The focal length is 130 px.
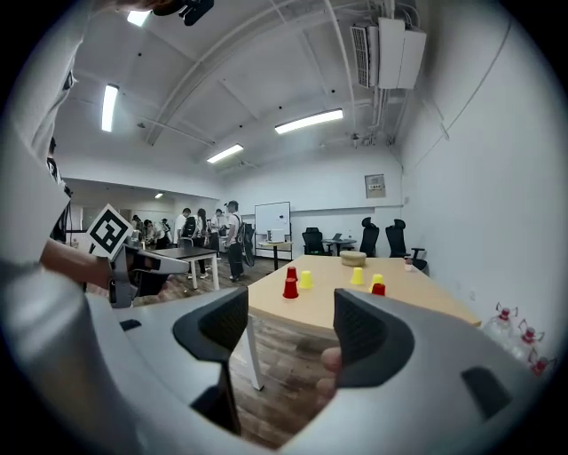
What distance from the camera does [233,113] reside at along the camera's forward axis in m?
2.29

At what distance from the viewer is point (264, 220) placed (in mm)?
3910

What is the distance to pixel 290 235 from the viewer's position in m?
3.58

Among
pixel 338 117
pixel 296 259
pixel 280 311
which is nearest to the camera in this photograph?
pixel 280 311

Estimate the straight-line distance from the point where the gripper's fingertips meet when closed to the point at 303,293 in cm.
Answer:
56.3

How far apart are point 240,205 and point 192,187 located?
1.78 meters

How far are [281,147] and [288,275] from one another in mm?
3643

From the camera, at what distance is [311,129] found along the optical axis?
2710 mm

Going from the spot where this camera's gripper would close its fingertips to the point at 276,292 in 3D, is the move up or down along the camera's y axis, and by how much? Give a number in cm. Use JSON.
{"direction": "down", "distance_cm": 27.8}

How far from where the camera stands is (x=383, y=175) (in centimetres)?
264.5

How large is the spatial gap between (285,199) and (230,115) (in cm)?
253.2

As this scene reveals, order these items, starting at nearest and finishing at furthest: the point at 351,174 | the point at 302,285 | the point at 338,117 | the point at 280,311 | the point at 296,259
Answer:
the point at 280,311 < the point at 302,285 < the point at 296,259 < the point at 338,117 < the point at 351,174

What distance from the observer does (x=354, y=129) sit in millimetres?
2282

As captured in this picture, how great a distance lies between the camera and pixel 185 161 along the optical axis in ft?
11.29

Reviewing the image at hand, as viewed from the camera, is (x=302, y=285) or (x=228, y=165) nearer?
(x=302, y=285)

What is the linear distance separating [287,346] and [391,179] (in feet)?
11.77

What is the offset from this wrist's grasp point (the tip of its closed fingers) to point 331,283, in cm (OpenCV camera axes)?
(24.1, 27.5, 57.6)

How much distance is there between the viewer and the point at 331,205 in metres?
3.24

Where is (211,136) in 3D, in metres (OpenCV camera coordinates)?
(-2.074, -2.359, 2.924)

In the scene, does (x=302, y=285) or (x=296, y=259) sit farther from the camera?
(x=296, y=259)

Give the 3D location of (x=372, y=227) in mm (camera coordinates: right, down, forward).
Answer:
(1447, 64, 2108)

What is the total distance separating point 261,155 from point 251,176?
0.83 metres

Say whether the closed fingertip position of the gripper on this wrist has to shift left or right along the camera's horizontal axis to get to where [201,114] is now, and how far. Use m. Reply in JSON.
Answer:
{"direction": "left", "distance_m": 1.928}

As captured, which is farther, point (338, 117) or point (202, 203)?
point (202, 203)

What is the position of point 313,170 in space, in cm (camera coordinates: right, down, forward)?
(66.6, -145.2, 342.0)

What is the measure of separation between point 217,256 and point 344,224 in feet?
13.58

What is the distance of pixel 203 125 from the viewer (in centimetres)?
249.7
